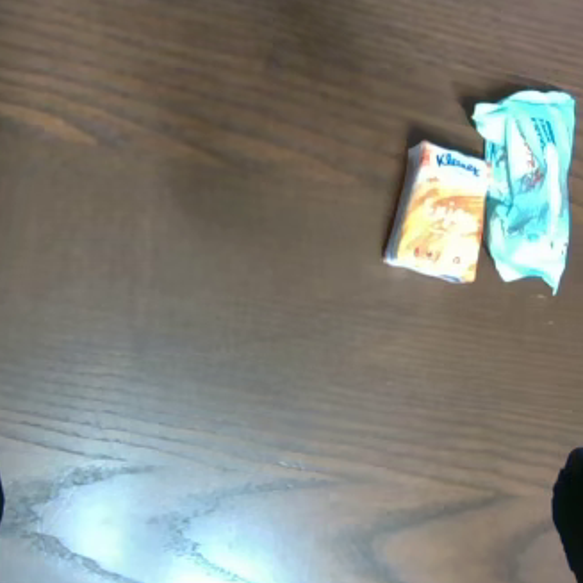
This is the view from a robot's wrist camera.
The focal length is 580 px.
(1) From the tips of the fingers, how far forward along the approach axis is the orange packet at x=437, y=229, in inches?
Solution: 9.5 in
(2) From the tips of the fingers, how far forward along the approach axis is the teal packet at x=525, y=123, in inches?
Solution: 10.7 in
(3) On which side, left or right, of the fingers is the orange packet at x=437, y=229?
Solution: right
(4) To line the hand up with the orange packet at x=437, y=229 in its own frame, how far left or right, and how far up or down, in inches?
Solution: 3.6 in to the right, 2.0 in down
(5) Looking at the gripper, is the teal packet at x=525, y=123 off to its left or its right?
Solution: right
